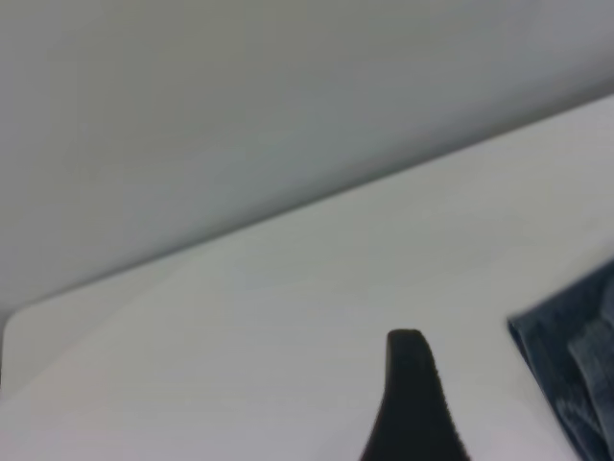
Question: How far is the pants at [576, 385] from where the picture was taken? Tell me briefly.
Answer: Estimated at 47.6 cm.

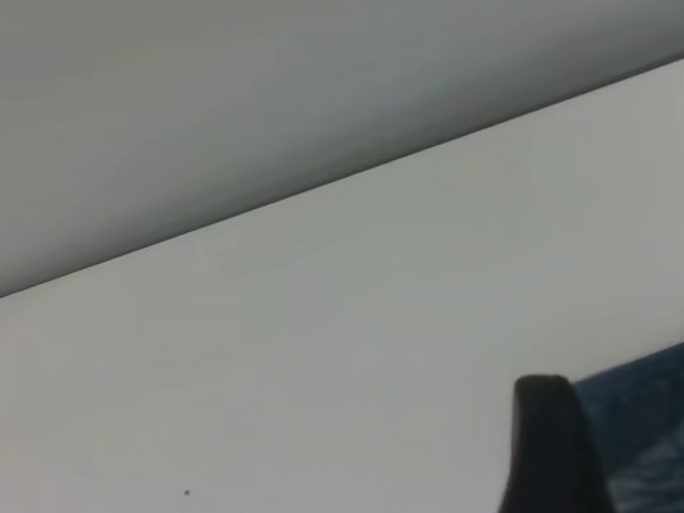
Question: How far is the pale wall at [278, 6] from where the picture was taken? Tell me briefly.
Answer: Estimated at 49.3 cm.

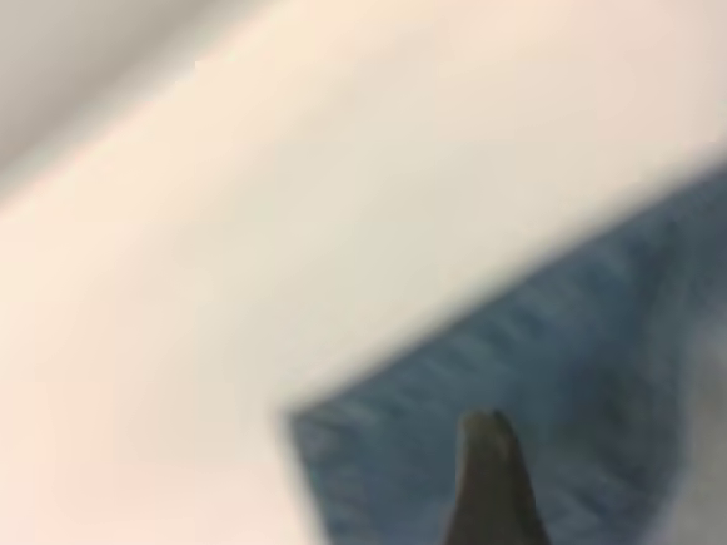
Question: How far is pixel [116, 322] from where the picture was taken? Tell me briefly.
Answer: Estimated at 34.0 cm.

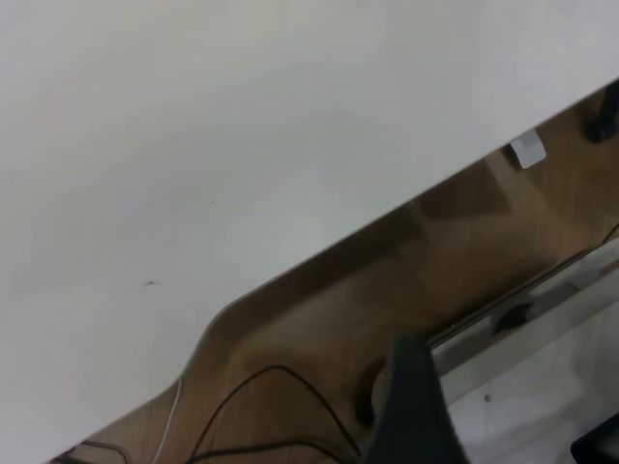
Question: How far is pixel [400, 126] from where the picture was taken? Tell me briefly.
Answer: Estimated at 39.0 cm.

